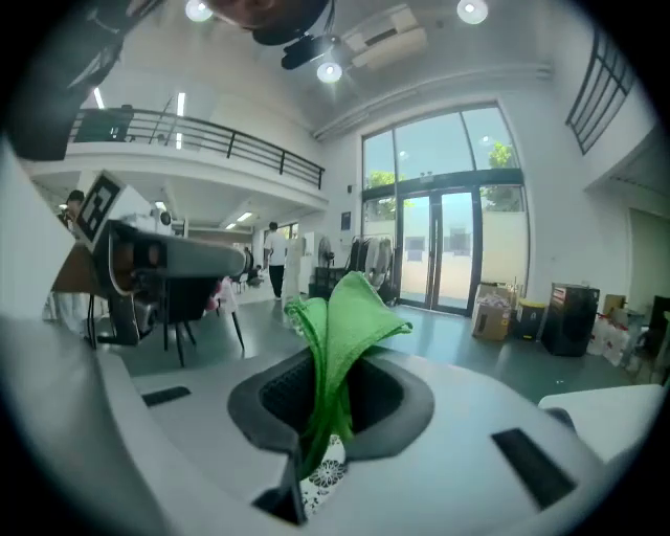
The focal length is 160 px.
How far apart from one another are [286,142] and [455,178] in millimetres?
3882

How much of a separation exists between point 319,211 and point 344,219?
94.9 centimetres

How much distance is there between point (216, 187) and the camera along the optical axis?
2.564 m

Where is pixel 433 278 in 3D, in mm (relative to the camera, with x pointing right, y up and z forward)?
(1919, -249, 2723)

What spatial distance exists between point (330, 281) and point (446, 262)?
2.491 metres

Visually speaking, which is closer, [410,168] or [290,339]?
[290,339]

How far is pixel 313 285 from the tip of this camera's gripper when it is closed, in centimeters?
391.1

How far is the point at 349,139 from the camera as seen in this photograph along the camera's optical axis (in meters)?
3.549

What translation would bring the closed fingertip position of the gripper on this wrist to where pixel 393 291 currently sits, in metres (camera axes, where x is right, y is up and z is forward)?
(1.174, -0.449, 2.861)

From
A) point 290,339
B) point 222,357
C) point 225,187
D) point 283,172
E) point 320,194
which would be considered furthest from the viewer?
point 320,194

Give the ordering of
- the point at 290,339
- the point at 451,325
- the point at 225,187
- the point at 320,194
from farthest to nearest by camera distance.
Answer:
the point at 320,194 → the point at 225,187 → the point at 451,325 → the point at 290,339

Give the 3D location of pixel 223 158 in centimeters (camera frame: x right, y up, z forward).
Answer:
(-195.5, 191.1, 215.2)

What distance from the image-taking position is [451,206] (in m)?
2.435

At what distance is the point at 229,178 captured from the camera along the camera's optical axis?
7.714ft

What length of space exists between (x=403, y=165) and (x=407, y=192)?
68.5cm

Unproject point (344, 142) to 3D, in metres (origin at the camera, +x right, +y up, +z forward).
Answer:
(0.309, 3.331, 3.640)

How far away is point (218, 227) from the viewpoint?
618.2cm

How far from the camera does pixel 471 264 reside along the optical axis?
2.249 metres

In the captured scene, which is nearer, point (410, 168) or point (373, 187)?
point (410, 168)

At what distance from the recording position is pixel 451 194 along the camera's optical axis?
2.411 meters

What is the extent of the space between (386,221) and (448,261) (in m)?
1.531

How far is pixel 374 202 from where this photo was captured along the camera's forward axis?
11.583 ft

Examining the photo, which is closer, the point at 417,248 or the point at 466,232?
the point at 466,232

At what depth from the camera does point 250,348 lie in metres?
1.456

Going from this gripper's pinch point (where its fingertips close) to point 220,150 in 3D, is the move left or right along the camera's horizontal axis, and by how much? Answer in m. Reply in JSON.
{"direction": "left", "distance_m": 2.168}

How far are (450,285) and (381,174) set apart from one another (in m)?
2.853

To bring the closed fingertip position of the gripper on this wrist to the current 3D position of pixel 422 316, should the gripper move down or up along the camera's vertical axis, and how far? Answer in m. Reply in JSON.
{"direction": "down", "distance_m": 0.838}
